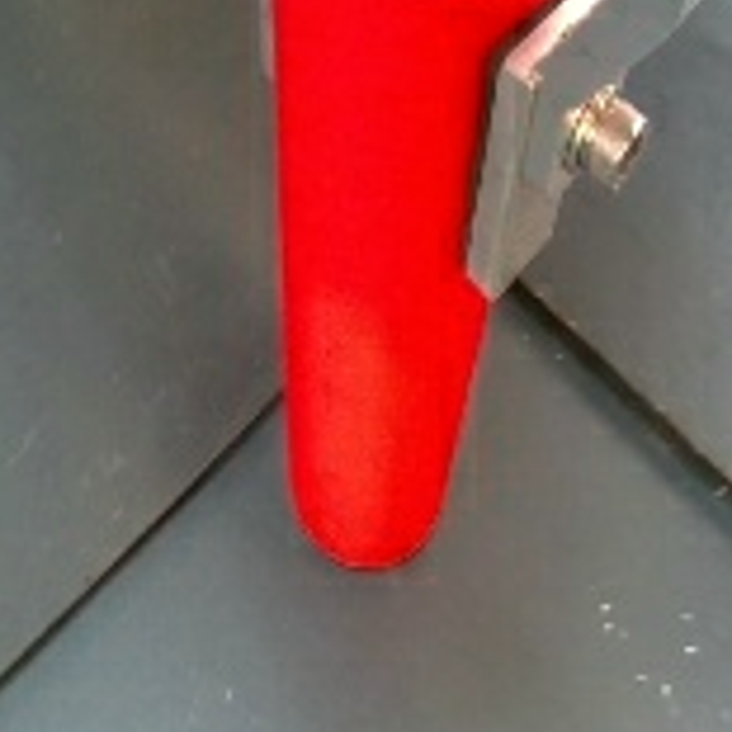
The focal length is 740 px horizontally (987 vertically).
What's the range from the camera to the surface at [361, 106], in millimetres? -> 128 mm.
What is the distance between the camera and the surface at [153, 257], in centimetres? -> 21.9 cm.
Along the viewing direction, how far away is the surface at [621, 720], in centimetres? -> 21.5 cm.
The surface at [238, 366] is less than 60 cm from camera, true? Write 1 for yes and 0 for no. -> 1
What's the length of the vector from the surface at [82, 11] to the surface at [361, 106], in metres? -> 0.116 m.
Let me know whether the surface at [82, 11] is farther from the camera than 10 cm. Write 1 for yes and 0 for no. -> 1
